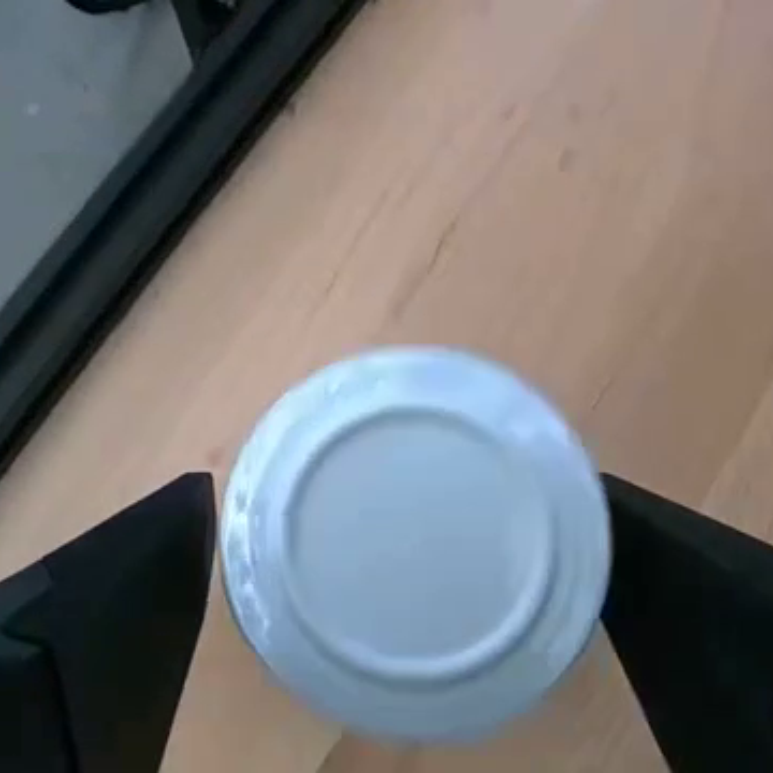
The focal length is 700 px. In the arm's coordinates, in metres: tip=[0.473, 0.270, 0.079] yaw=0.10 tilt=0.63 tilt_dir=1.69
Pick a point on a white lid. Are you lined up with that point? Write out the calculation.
White lid: pixel (415, 535)
Going straight down, the gripper lands at: (394, 515)
Error right in the picture ≈ 0.000 m
Error up in the picture ≈ -0.005 m
Picture right, in the arm's axes = (cos(yaw), sin(yaw)) = (cos(0.10), sin(0.10)) = (0.995, 0.100)
Picture up, in the arm's axes = (-sin(yaw), cos(yaw)) = (-0.100, 0.995)
Move = error right × picture right + error up × picture up = 0.000 × (0.995, 0.100) + (-0.005) × (-0.100, 0.995) = (0.001, -0.005) m
Goal = tip + move = (0.473, 0.270) + (0.001, -0.005) = (0.474, 0.265) m
Length of the move = √(0.001² + (-0.005)²) = 0.005 m
Lined up (within 0.02 m)? 0.005 < 0.02, so yes
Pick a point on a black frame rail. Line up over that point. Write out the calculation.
Black frame rail: pixel (67, 323)
Going straight down, the gripper lands at: (394, 515)
Error right in the picture ≈ -0.078 m
Error up in the picture ≈ 0.054 m
Picture right, in the arm's axes = (cos(yaw), sin(yaw)) = (cos(0.10), sin(0.10)) = (0.995, 0.100)
Picture up, in the arm's axes = (-sin(yaw), cos(yaw)) = (-0.100, 0.995)
Move = error right × picture right + error up × picture up = -0.078 × (0.995, 0.100) + 0.054 × (-0.100, 0.995) = (-0.083, 0.046) m
Goal = tip + move = (0.473, 0.270) + (-0.083, 0.046) = (0.390, 0.316) m
Length of the move = √((-0.083)² + 0.046²) = 0.095 m
Lined up already (within 0.02 m)? 0.095 ≥ 0.02, so no
